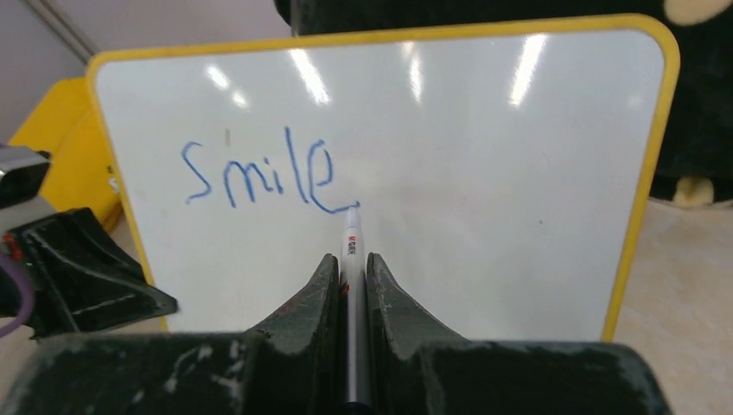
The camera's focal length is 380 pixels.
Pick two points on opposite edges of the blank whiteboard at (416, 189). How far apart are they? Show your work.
True size ≈ 35.0 cm
Edge pixels: (125, 208), (651, 175)
Apparent size = √((651 - 125)² + (208 - 175)²) = 527 px
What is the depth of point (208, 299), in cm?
30.5
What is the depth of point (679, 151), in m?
0.316
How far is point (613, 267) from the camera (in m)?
0.212
